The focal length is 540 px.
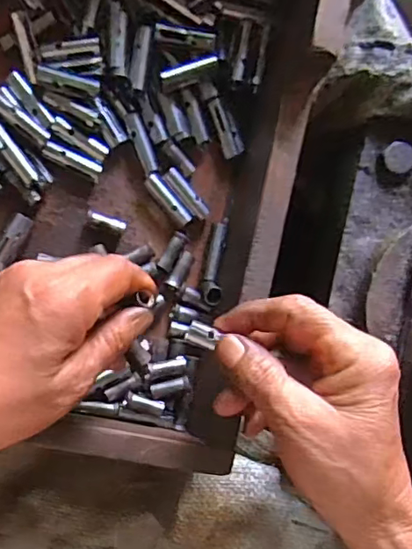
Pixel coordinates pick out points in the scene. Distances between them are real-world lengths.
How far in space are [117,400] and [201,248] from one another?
0.116 meters

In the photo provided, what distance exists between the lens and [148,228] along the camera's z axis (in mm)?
361

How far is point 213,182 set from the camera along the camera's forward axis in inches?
14.87

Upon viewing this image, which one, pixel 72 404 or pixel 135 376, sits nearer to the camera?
pixel 72 404

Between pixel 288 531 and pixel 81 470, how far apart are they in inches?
5.73

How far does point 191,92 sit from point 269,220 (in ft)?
0.344

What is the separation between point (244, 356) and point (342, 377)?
0.150ft

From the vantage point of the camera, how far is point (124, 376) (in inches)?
13.40

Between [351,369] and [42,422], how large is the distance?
142 mm

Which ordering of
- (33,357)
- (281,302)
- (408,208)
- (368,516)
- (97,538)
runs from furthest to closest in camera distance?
(408,208), (97,538), (281,302), (368,516), (33,357)

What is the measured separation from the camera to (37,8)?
1.154 ft

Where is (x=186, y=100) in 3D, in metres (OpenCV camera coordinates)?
(-0.015, -0.105, 0.369)

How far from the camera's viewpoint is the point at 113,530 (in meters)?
0.332

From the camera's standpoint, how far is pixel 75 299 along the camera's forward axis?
23.0 cm

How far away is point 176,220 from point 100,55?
10.5cm

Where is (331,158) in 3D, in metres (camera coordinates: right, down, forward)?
(0.077, -0.069, 0.380)

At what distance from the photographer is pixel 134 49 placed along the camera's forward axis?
35.2 cm

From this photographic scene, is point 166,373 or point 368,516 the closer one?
point 368,516

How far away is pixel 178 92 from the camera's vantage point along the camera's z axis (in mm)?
367

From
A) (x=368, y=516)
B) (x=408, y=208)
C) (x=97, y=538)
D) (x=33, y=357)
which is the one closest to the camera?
(x=33, y=357)

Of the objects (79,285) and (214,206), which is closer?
(79,285)

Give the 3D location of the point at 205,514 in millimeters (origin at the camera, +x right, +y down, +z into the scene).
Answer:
(0, 159, 339)

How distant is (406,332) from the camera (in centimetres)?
33.9
